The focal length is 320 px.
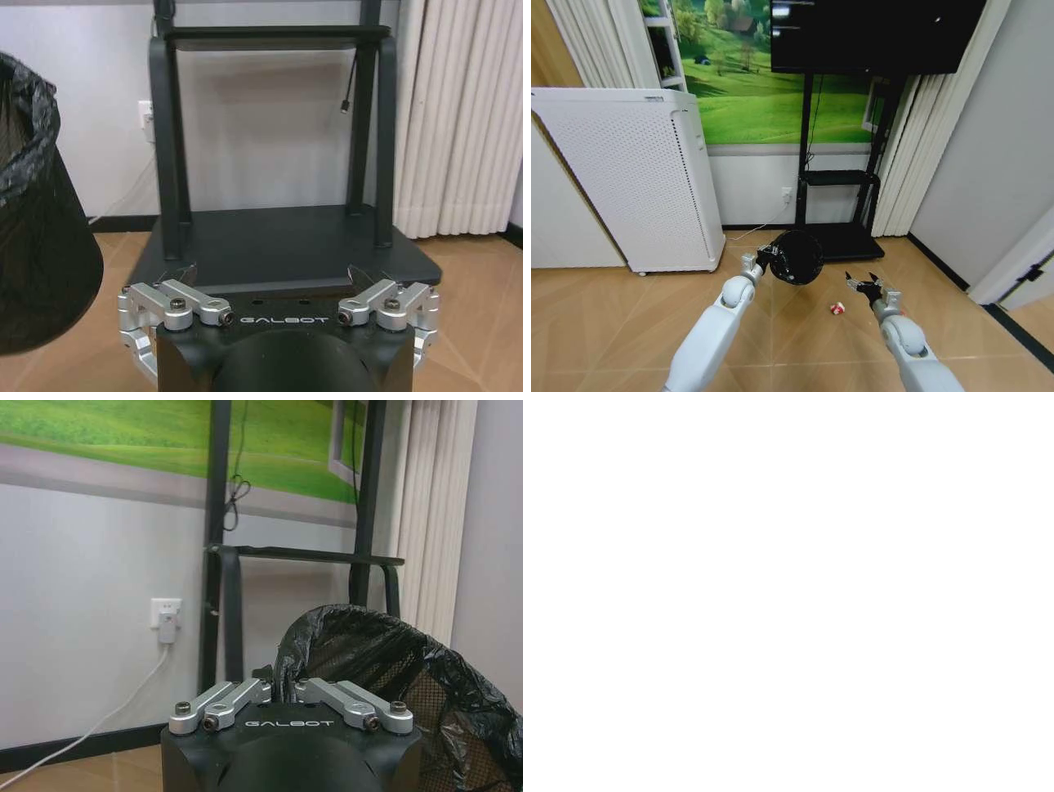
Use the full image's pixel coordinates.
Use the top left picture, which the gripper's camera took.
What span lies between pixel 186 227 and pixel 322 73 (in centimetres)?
61.5

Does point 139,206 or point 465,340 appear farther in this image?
point 139,206

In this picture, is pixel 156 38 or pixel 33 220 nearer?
pixel 33 220

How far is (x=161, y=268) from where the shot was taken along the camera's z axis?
73.4cm

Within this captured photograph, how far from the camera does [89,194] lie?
106.7 centimetres

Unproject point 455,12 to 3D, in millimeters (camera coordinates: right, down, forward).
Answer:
(487, -458, 779)

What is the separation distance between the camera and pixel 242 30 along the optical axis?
2.050ft

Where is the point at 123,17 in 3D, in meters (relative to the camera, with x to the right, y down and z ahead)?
(-0.375, -0.509, 0.890)

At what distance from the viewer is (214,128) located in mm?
1004

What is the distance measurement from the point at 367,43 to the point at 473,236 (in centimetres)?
70.8

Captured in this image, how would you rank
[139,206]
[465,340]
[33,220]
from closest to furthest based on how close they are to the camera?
[33,220]
[465,340]
[139,206]

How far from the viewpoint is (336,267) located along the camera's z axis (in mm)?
728

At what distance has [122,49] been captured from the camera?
3.011 ft

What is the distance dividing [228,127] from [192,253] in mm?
420

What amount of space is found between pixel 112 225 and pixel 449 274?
3.435 feet

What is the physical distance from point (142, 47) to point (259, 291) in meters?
0.76

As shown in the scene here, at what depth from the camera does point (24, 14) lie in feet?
2.88

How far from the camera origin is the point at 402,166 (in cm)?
91.1

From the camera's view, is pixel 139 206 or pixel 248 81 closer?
pixel 248 81

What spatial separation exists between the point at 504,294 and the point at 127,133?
44.09 inches

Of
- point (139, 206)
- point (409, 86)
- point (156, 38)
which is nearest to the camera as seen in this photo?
point (156, 38)

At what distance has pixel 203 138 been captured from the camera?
1.01 m

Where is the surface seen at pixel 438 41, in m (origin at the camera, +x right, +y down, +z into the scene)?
(0.458, -0.396, 0.800)
